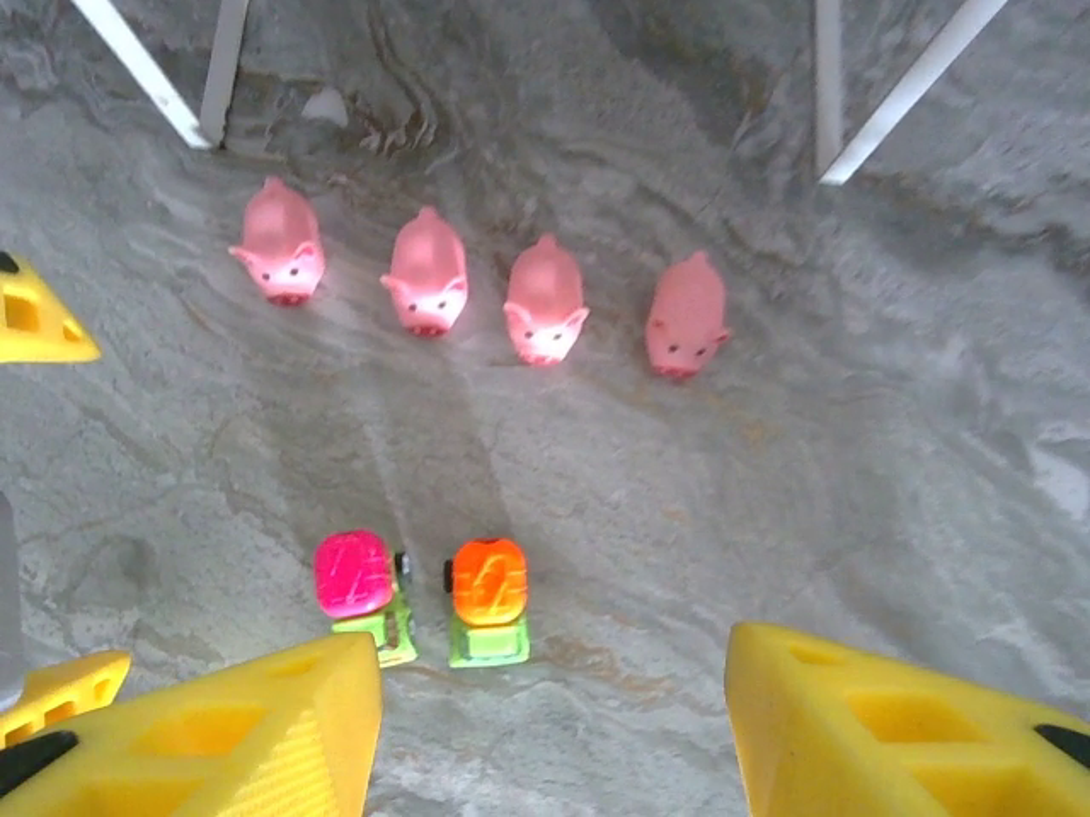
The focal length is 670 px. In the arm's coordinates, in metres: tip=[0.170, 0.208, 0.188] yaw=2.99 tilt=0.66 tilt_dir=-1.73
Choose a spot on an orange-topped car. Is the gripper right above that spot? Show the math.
Orange-topped car: pixel (491, 596)
Where the gripper would land: (553, 596)
Gap right in the image ~ -0.022 m
Gap up in the image ~ 0.002 m
Image right, in the arm's axes = (cos(yaw), sin(yaw)) = (cos(2.99), sin(2.99)) = (-0.989, 0.151)
Image up, in the arm's axes = (-sin(yaw), cos(yaw)) = (-0.151, -0.989)
Move = gap right * image right + gap up * image up = -0.022 * (-0.989, 0.151) + 0.002 * (-0.151, -0.989) = (0.021, -0.005) m
Goal = tip + move = (0.170, 0.208) + (0.021, -0.005) = (0.191, 0.203) m
Length of the move = sqrt(0.021**2 + (-0.005)**2) = 0.022 m
Lined up (within 0.02 m)? 0.022 >= 0.02, so no
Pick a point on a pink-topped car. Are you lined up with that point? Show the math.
Pink-topped car: pixel (356, 586)
Where the gripper would land: (553, 596)
Gap right in the image ~ -0.068 m
Gap up in the image ~ 0.006 m
Image right, in the arm's axes = (cos(yaw), sin(yaw)) = (cos(2.99), sin(2.99)) = (-0.989, 0.151)
Image up, in the arm's axes = (-sin(yaw), cos(yaw)) = (-0.151, -0.989)
Move = gap right * image right + gap up * image up = -0.068 * (-0.989, 0.151) + 0.006 * (-0.151, -0.989) = (0.066, -0.016) m
Goal = tip + move = (0.170, 0.208) + (0.066, -0.016) = (0.236, 0.192) m
Length of the move = sqrt(0.066**2 + (-0.016)**2) = 0.068 m
Lined up (within 0.02 m)? 0.068 >= 0.02, so no
